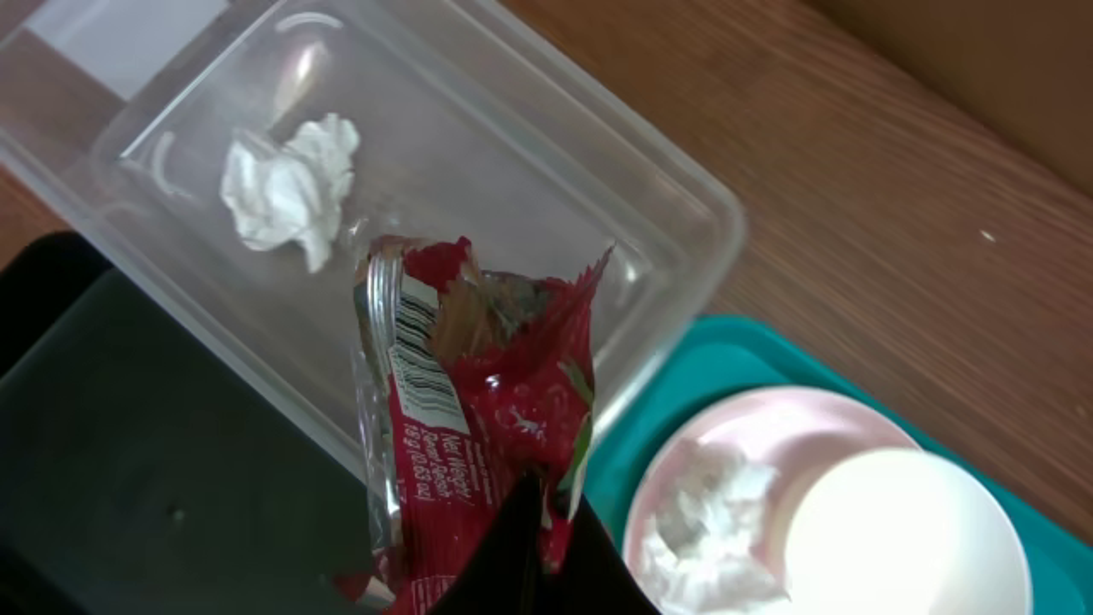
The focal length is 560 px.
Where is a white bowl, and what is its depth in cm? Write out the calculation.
Position in the image: (900, 535)
Opposite edges: (788, 532), (1015, 532)
Size in pixels = 1015 - 788 = 227 px
True size ≈ 11.0 cm
Depth = focal length · true size / size in pixels = 560 · 11.0 / 227 = 27.1 cm
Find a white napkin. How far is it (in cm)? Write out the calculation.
Position in the image: (286, 181)
Opposite edges: (226, 165), (343, 199)
Size in pixels = √((343 - 226)² + (199 - 165)²) = 122 px
True size ≈ 6.1 cm
Depth = focal length · true size / size in pixels = 560 · 6.1 / 122 = 28.0 cm
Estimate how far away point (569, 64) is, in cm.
24.2
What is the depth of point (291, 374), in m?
0.311
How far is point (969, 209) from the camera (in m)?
0.349
